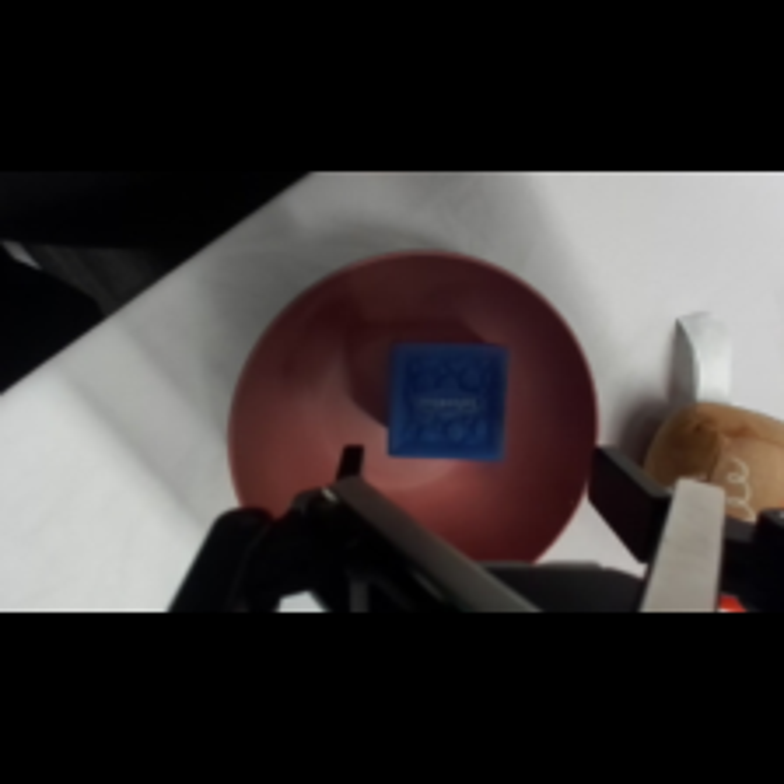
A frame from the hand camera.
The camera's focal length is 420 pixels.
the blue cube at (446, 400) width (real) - 5.0 centimetres
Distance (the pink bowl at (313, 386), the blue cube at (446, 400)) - 8.1 centimetres
